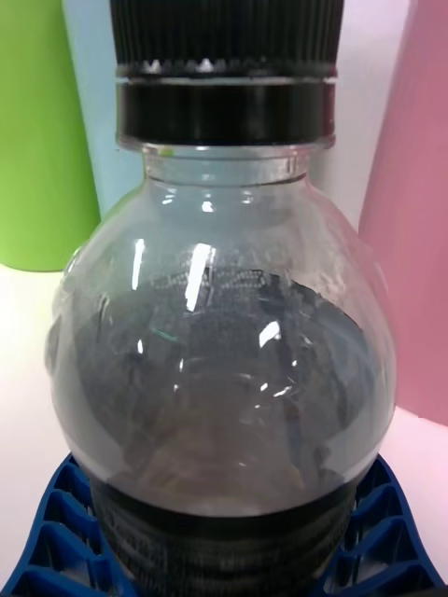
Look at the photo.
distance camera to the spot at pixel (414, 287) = 20.1cm
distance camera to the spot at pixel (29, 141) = 30.0cm
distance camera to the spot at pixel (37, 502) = 18.3cm
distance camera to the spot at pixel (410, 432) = 22.2cm
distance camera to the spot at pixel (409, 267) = 19.9cm
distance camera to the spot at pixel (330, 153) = 32.6cm
